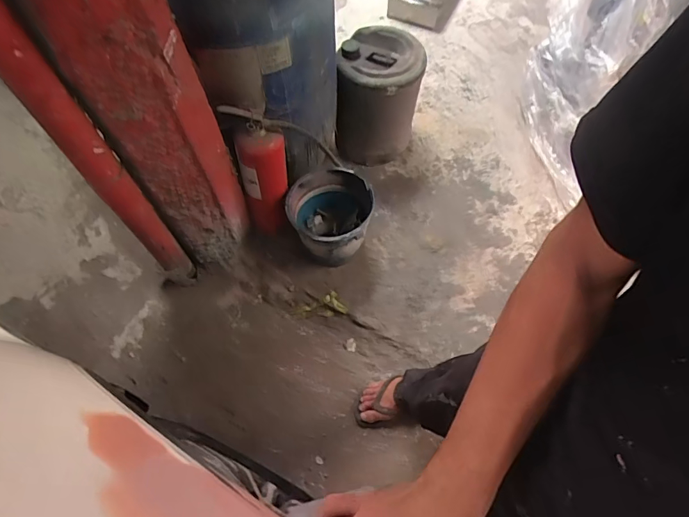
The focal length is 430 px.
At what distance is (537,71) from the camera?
1.46 m

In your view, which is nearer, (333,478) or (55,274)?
(333,478)

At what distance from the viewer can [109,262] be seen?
52.76 inches

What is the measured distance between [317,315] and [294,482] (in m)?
0.47

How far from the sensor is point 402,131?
1493 millimetres

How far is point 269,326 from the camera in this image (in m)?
1.32

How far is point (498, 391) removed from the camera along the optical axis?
0.37 m

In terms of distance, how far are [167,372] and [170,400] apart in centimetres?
7.9

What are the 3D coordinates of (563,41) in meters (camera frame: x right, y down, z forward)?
(0.696, -0.689, 1.358)

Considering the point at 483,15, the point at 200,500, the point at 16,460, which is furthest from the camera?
the point at 483,15

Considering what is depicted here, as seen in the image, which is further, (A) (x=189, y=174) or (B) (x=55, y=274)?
(B) (x=55, y=274)

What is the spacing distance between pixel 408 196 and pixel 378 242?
0.21 meters

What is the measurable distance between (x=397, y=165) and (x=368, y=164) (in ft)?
0.36

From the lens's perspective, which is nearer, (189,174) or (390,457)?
(189,174)

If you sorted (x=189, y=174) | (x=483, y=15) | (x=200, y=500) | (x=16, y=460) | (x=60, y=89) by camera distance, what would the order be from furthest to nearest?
(x=483, y=15) → (x=189, y=174) → (x=60, y=89) → (x=200, y=500) → (x=16, y=460)

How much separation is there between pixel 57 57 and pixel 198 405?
909 mm

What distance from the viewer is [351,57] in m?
1.25

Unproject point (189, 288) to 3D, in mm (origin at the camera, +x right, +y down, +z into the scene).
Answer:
(-491, 94, 1358)

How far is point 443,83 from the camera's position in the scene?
5.350 ft

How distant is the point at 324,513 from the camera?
15.78 inches

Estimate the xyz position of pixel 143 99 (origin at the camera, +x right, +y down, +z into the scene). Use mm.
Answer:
(-372, -294, 791)

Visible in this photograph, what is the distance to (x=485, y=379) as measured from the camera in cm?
38.6

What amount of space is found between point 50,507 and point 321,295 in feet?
3.36
